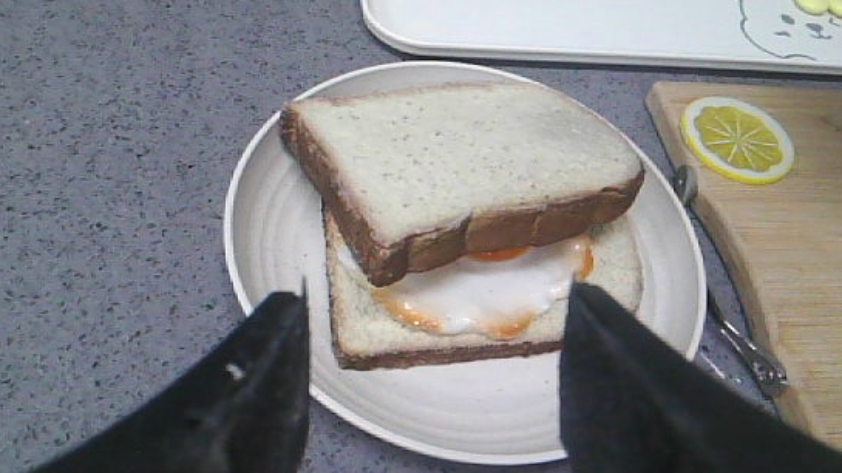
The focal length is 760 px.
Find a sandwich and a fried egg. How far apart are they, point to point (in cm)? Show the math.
Sandwich: pixel (473, 197), depth ≈ 28.7 cm
Fried egg: pixel (490, 292), depth ≈ 29.8 cm
Offset across the image ≈ 3.9 cm
Depth offset = 29.8 − 28.7 = 1.1 cm
Straight-line distance = √(offset across the image² + depth offset²) = √(3.9² + 1.1²) = 4.1 cm
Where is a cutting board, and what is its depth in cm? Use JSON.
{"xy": [821, 248], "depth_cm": 35.6}
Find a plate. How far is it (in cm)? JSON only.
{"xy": [484, 410], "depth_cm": 28.8}
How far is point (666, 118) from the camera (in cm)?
40.6
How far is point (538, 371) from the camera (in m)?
0.303
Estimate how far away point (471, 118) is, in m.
0.339
